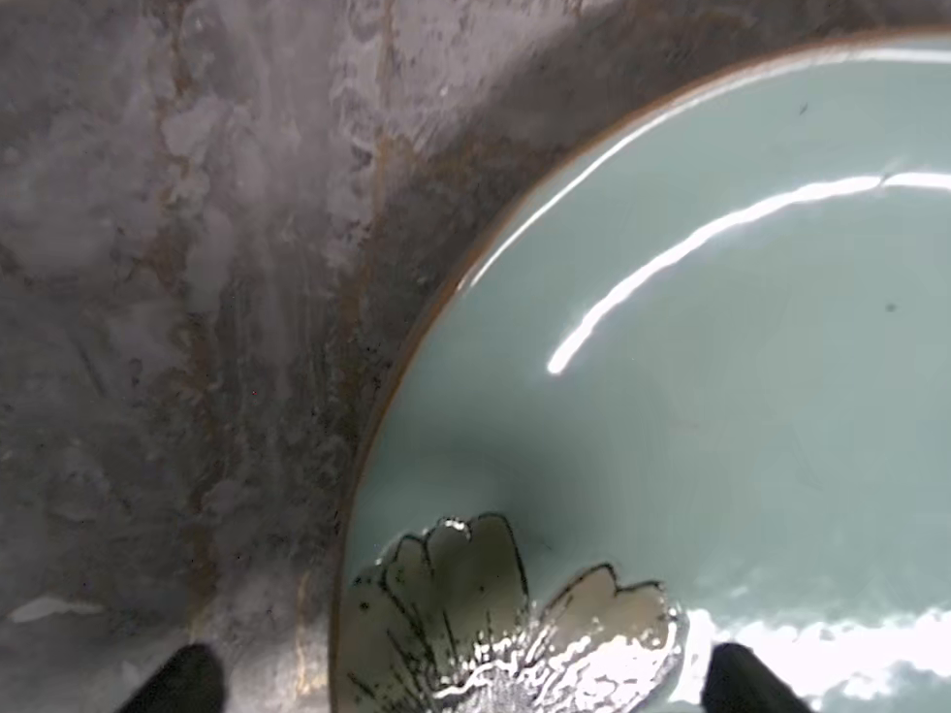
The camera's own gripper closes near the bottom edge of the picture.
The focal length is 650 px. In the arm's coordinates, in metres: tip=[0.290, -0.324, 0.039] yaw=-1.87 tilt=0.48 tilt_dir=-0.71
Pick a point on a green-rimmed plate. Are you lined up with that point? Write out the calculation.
Green-rimmed plate: at (918, 376)
Where the gripper would land: (434, 611)
Offset right in the image: about 0.092 m
Offset up in the image: about 0.038 m
Image right, in the arm's axes = (cos(yaw), sin(yaw)) = (cos(-1.87), sin(-1.87)) = (-0.295, -0.956)
Image up, in the arm's axes = (-sin(yaw), cos(yaw)) = (0.956, -0.295)
Move = offset right * image right + offset up * image up = 0.092 * (-0.295, -0.956) + 0.038 * (0.956, -0.295) = (0.009, -0.099) m
Target = tip + move = (0.290, -0.324) + (0.009, -0.099) = (0.299, -0.423) m
Length of the move = sqrt(0.009^2 + (-0.099)^2) = 0.099 m
Lined up (within 0.02 m)? 0.099 >= 0.02, so no
